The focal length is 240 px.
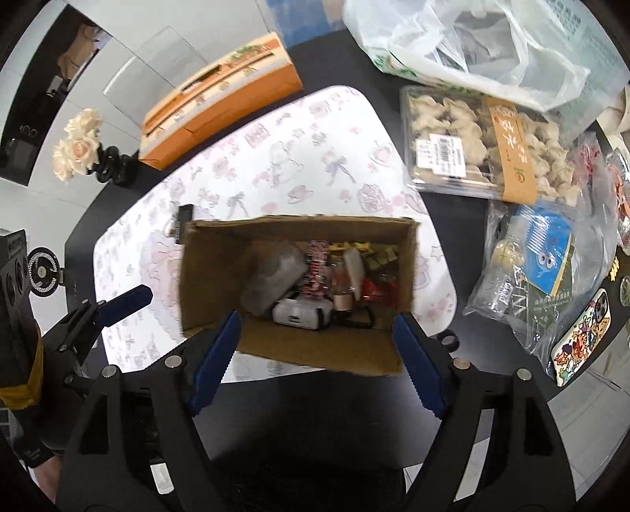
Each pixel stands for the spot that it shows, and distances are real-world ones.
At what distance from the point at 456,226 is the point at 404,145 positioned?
12.6cm

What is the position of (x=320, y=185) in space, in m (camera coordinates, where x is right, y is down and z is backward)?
(0.008, -0.098, -0.321)

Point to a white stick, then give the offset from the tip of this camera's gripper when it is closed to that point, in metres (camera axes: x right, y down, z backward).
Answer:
[352, 266], offset (0.042, -0.026, -0.140)

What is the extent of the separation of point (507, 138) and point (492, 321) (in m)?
0.234

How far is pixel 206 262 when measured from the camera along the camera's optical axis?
0.761 feet

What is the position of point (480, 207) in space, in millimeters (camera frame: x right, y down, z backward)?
(212, -64, -253)

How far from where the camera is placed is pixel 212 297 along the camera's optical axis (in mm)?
240

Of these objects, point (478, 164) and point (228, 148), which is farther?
point (228, 148)

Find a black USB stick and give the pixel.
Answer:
(181, 219)

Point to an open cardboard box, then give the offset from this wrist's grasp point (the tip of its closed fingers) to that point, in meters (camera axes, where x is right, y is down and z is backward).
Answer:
[213, 276], offset (-0.109, -0.016, -0.111)

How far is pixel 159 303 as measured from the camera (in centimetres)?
38.2

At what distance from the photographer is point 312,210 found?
32.0 centimetres

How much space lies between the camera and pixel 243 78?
1.020 ft

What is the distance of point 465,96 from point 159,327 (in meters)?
0.646

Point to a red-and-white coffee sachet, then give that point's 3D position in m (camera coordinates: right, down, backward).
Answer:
(317, 272), at (0.003, 0.017, -0.279)

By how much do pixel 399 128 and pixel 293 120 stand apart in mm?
170

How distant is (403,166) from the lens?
28.9cm

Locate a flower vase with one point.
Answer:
[83,150]

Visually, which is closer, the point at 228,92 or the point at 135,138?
the point at 228,92

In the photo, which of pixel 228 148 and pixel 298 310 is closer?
pixel 298 310

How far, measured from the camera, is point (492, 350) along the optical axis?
0.224 metres

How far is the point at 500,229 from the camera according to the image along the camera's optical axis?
23.2 cm
